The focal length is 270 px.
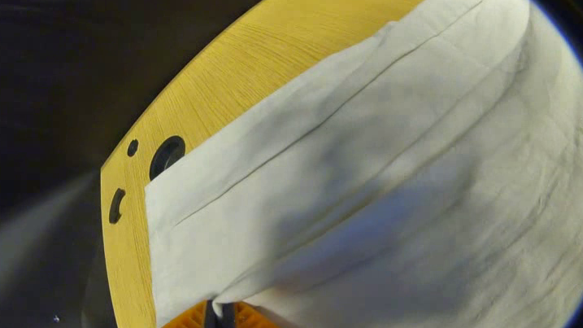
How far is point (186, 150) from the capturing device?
0.223 meters

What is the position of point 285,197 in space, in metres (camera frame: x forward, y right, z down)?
(0.142, -0.003, 0.021)

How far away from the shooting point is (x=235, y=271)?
0.135m

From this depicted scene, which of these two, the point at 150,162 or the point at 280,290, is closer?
the point at 280,290

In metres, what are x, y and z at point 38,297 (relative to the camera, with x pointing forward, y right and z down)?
(0.215, -0.399, 0.247)

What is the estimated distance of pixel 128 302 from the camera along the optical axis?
0.175 metres

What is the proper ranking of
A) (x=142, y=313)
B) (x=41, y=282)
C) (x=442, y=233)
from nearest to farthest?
(x=442, y=233) → (x=142, y=313) → (x=41, y=282)

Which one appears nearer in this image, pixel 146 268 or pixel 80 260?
pixel 146 268

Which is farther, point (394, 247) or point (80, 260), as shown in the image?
point (80, 260)

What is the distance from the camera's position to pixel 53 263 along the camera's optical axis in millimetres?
251

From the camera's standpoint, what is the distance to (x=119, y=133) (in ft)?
1.003

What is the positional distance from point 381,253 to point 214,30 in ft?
1.048

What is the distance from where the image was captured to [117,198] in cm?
25.7

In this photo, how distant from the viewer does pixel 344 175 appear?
0.436 feet

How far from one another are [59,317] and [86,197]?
0.274 metres

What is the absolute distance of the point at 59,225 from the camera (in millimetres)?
268

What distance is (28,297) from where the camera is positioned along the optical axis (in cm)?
19.9

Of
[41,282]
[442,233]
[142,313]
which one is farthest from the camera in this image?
[41,282]

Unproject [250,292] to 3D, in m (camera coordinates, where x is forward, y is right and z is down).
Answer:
(0.123, -0.019, 0.078)

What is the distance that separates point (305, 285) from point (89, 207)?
1.243 feet

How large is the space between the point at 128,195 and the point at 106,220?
0.207ft

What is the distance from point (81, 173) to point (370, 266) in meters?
0.397
